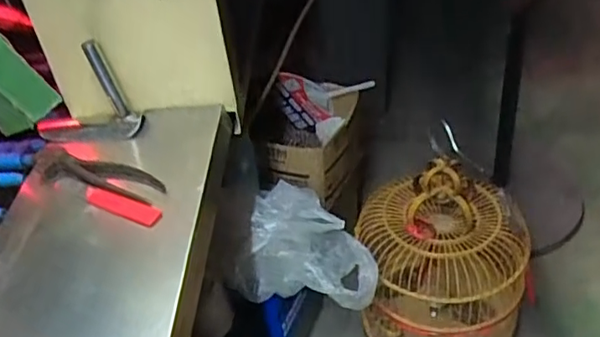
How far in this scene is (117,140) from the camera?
31.22 inches

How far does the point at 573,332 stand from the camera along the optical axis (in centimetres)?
146.7

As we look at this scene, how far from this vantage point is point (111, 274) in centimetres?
60.9

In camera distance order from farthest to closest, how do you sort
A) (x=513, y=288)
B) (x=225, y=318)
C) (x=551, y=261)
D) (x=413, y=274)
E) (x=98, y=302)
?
(x=551, y=261)
(x=413, y=274)
(x=513, y=288)
(x=225, y=318)
(x=98, y=302)

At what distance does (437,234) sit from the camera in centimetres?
113.4

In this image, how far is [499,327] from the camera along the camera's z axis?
1.177 meters

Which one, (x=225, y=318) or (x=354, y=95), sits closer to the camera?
(x=225, y=318)

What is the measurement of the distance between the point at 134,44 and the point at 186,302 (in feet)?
1.298

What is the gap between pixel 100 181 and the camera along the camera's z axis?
2.289ft

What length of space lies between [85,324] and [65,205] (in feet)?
0.552

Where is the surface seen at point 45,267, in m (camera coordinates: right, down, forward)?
(-0.269, 0.105, 0.616)

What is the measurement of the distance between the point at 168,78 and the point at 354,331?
0.889 meters

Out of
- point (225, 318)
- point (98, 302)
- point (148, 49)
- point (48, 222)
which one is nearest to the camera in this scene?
point (98, 302)

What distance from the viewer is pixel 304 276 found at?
101.1 cm

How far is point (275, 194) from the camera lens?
1.037 m

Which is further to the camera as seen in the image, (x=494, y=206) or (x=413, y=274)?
(x=413, y=274)

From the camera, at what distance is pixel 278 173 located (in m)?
1.303

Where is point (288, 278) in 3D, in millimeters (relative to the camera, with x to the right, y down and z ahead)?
(-19, 190, 1003)

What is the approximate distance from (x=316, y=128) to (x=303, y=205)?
0.528m

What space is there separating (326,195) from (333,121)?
0.238 m

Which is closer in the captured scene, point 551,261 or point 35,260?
point 35,260

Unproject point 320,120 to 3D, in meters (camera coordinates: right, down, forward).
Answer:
(0.053, -0.125, 1.506)

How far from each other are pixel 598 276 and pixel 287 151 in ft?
2.949
